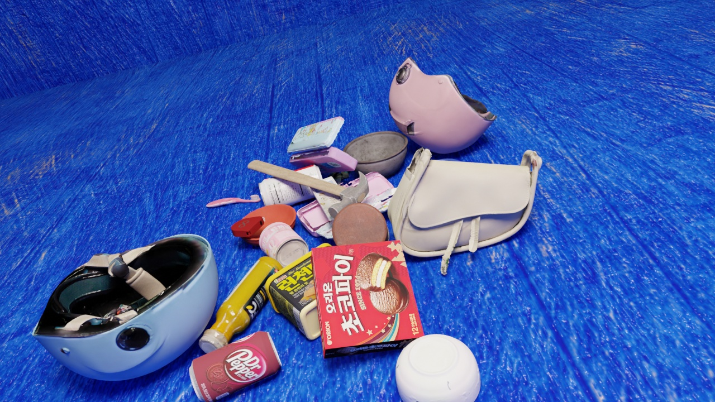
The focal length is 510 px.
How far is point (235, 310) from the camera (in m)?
0.797
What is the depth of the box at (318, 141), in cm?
112.5
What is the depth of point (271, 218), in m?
1.003
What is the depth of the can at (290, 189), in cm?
110.6
